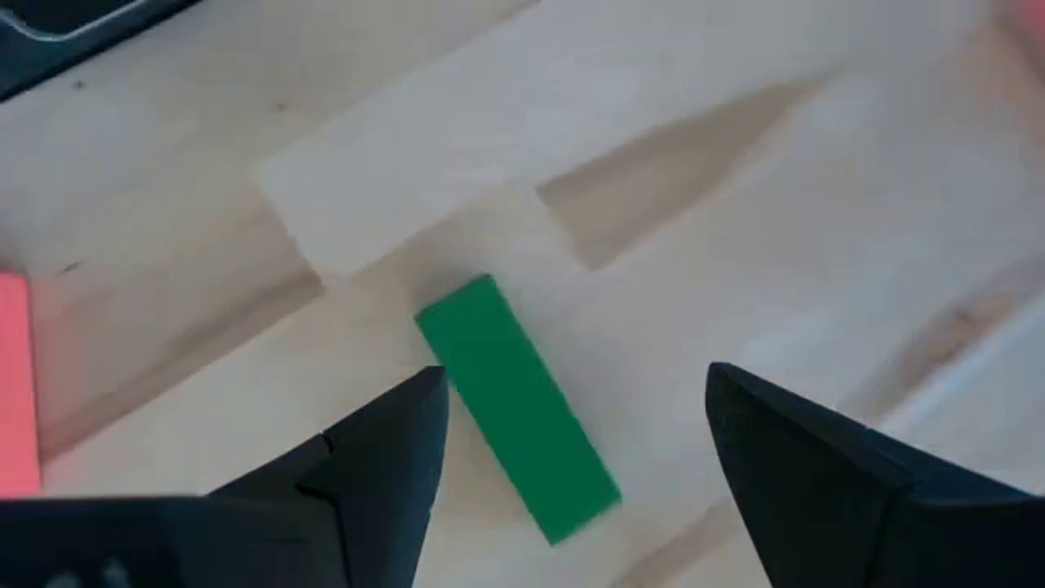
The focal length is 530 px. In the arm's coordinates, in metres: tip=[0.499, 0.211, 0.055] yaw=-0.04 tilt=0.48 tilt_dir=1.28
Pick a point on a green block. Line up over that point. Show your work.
Green block: at (515, 407)
Going straight down, the gripper lands at: (551, 375)
Gap right in the picture ≈ -0.010 m
Gap up in the picture ≈ -0.008 m
Picture right, in the arm's axes = (cos(yaw), sin(yaw)) = (cos(-0.04), sin(-0.04)) = (0.999, -0.040)
Picture up, in the arm's axes = (-sin(yaw), cos(yaw)) = (0.040, 0.999)
Move = gap right × picture right + gap up × picture up = -0.010 × (0.999, -0.040) + (-0.008) × (0.040, 0.999) = (-0.010, -0.008) m
Target = tip + move = (0.499, 0.211) + (-0.010, -0.008) = (0.489, 0.203) m
Distance to move = √((-0.010)² + (-0.008)²) = 0.013 m
Lined up before moving (within 0.02 m)? 0.013 < 0.02, so yes
